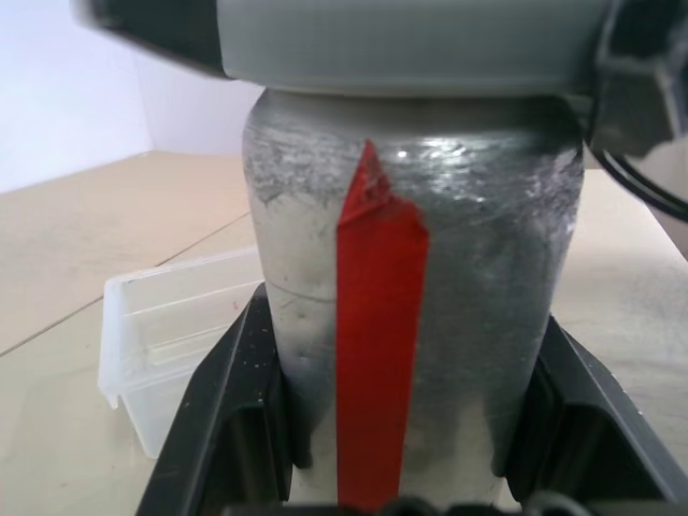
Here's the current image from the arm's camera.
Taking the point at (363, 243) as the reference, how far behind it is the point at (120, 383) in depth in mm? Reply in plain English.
The depth offset of the point at (120, 383) relative to the point at (363, 243) is 103mm.
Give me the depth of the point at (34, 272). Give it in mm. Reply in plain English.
The distance between the lens and the point at (34, 272) is 344mm.
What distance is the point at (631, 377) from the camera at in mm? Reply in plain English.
The point at (631, 377) sits 211mm from the camera.
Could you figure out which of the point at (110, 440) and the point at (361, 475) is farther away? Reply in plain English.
Depth comparison of the point at (110, 440) and the point at (361, 475): the farther is the point at (110, 440).
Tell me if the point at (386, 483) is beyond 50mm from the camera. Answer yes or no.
Yes
